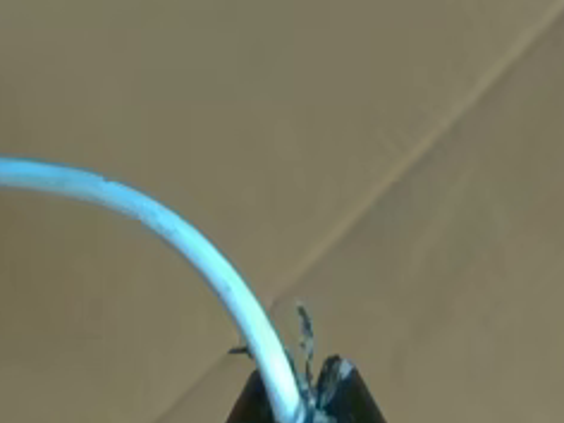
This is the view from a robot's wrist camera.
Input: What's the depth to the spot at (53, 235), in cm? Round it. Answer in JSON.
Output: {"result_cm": 35}
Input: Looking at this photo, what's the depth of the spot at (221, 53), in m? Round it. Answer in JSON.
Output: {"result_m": 0.27}
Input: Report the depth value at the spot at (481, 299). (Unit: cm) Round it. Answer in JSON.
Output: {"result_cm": 25}
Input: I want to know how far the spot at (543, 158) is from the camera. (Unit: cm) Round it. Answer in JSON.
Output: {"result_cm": 22}
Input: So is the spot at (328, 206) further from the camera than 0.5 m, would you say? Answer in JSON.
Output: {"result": false}
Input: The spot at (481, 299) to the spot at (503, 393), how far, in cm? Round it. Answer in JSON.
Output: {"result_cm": 3}
